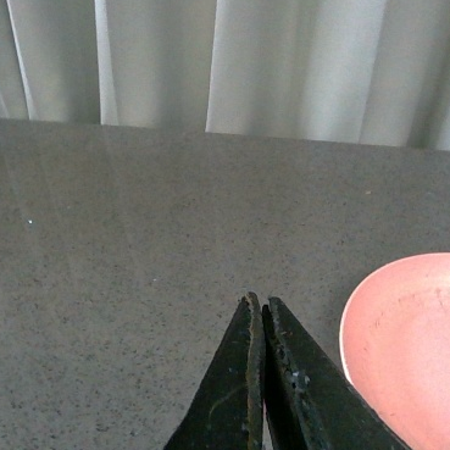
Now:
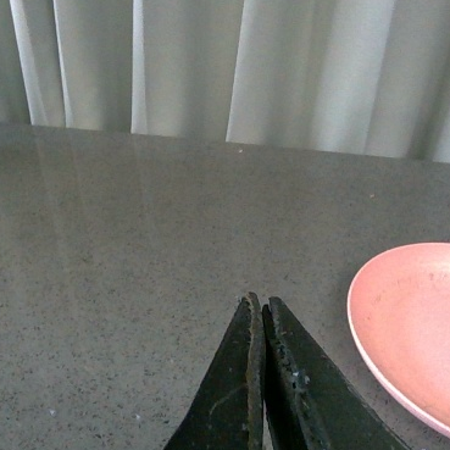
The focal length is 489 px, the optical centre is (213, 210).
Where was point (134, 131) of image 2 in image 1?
[104, 121]
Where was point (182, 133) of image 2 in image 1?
[156, 123]
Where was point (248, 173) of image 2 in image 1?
[229, 169]
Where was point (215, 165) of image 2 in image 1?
[192, 160]
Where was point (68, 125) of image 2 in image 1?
[31, 115]
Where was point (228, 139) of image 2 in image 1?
[208, 129]
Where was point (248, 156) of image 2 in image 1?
[230, 149]
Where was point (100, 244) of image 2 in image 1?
[56, 260]
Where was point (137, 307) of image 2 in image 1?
[93, 340]
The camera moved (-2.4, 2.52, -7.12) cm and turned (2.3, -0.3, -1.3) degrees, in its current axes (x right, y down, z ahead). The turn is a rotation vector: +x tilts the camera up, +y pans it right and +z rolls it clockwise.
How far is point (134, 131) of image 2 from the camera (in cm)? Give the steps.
Same point in image 1: (104, 121)
Lens distortion: small
Without the rotation = (104, 121) rotated by (-2.3, 0.3, 1.3) degrees = (109, 139)
Shift in x = 109 - 134 = -25 px
Pixels from centre = 109 - 213 = -104 px
Depth = (focal length × move right - pixels from centre × move ahead) / shift = (489 × (-2.4) - (-104) × (-7.12)) / (-25) = (-1173.6 - 740.48) / (-25) = -1914.08 / (-25) = 76.6 cm
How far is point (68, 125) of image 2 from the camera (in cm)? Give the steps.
Same point in image 1: (31, 115)
Lens distortion: small
Without the rotation = (31, 115) rotated by (-2.3, 0.3, 1.3) degrees = (37, 131)
Shift in x = 37 - 68 = -31 px
Pixels from centre = 37 - 213 = -176 px
Depth = (focal length × move right - pixels from centre × move ahead) / shift = (489 × (-2.4) - (-176) × (-7.12)) / (-31) = (-1173.6 - 1253.12) / (-31) = -2426.72 / (-31) = 78.3 cm
